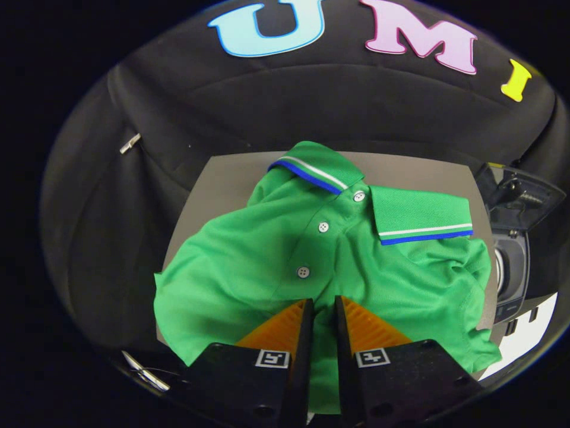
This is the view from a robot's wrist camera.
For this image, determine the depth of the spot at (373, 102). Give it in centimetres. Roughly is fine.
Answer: It's about 50 centimetres away.
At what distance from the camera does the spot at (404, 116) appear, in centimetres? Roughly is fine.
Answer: The depth is 52 centimetres.
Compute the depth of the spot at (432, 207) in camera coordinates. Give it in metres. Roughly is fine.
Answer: That's 0.13 metres.
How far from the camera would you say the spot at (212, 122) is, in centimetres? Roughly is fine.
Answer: Looks like 65 centimetres.
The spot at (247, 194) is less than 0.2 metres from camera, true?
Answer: no
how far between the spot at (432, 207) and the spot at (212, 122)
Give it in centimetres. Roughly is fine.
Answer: roughly 78 centimetres
